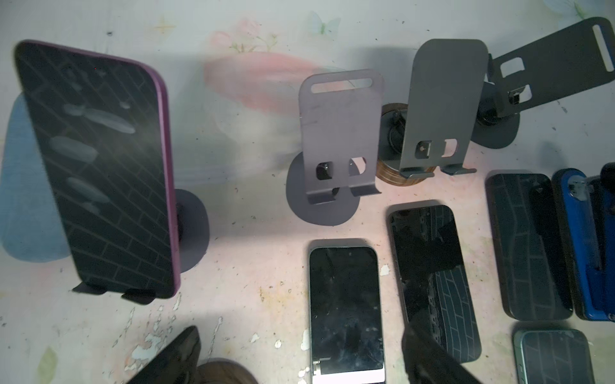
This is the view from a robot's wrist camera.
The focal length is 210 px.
Q: Estimate the sideways and vertical offset of the dark phone near (96, 166) from the gripper's line of sight.
A: Left 11.5 cm / up 5.3 cm
Q: The gripper must shift which way to line up with the phone stand near (191, 229), left or right?
A: Left
Q: In this picture, the flat phone near (346, 309) is left of the gripper or right?
A: Right
Q: Would a 6.6 cm advance of the TCP along its approach vector fall short of the flat phone near (346, 309)?
A: Yes
Q: What is the forward (approach-axis) distance from the jaw tips to the phone stand near (191, 229)?
A: Around 13.1 cm
